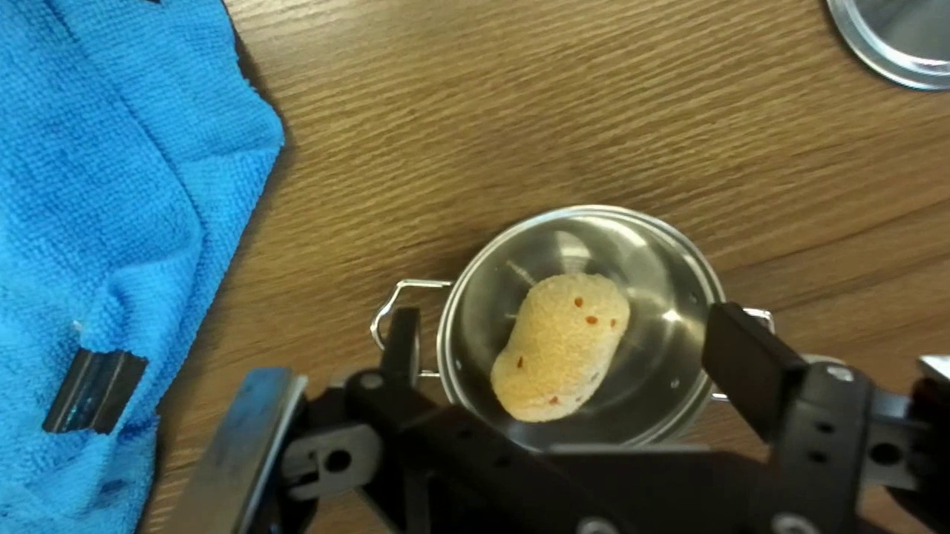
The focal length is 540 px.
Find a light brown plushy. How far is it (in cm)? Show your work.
Location: (549, 369)
Edge pixels: (525, 420), (593, 275)
Apparent size = √((593 - 525)² + (420 - 275)²) = 160 px
Physical size ≈ 5.9 cm
Distance = focal length · physical size / apparent size = 540 · 5.9 / 160 = 19.9 cm
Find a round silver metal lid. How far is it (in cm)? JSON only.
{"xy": [895, 32], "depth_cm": 19.4}
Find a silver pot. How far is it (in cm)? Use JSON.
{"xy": [602, 239], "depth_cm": 19.9}
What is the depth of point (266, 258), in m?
0.22
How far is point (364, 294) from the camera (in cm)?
22.2
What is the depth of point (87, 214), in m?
0.18
